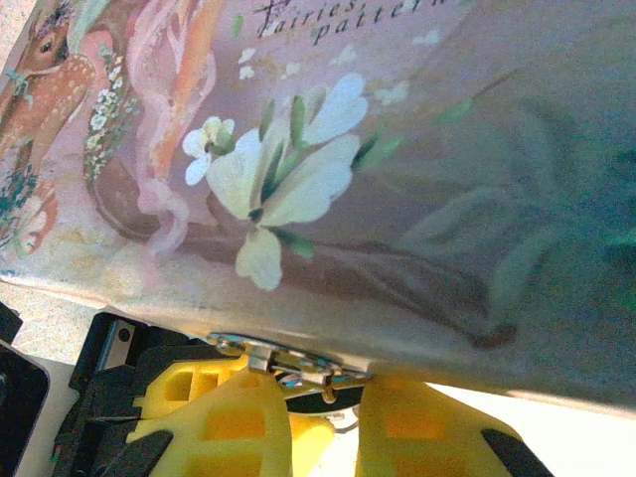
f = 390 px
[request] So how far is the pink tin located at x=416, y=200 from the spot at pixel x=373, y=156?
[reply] about 1.1 centimeters
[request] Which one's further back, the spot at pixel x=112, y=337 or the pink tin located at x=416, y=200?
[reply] the spot at pixel x=112, y=337
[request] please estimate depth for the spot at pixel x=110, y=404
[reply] about 13.6 centimeters
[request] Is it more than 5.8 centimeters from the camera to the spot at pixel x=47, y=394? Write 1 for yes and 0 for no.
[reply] 1
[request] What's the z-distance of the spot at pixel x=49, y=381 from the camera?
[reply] about 13.0 centimeters
